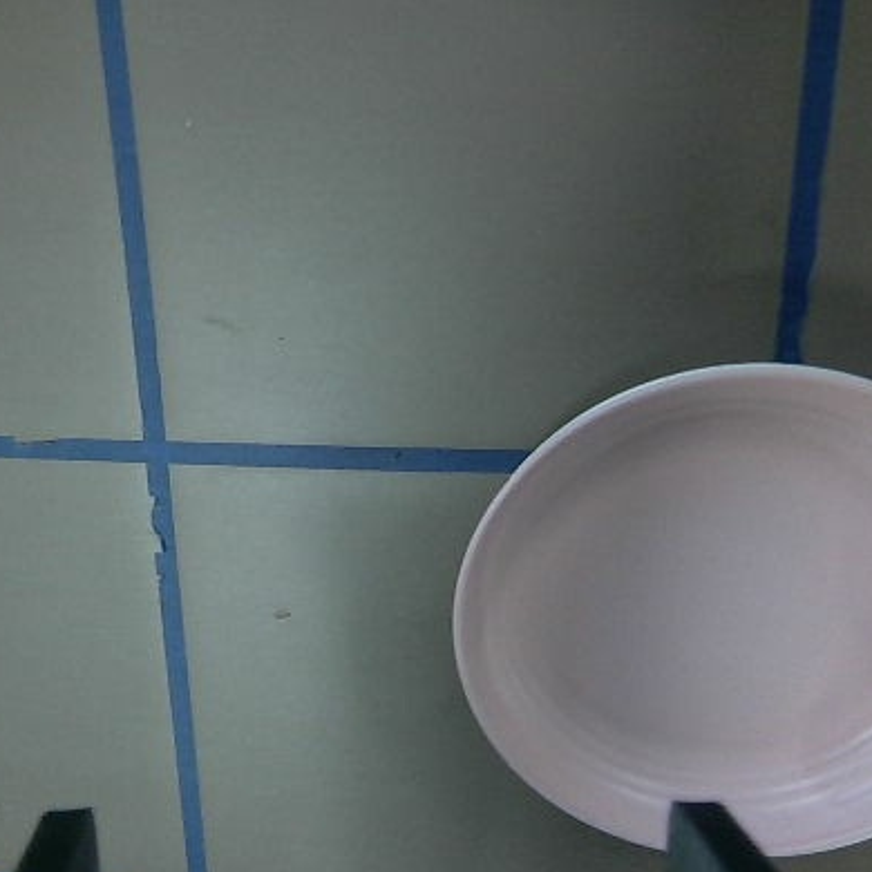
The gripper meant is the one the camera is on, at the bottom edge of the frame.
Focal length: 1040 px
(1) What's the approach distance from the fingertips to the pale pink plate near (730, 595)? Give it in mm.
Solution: It's 234 mm.
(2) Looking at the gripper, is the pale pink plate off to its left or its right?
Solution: Pretty sure it's right.
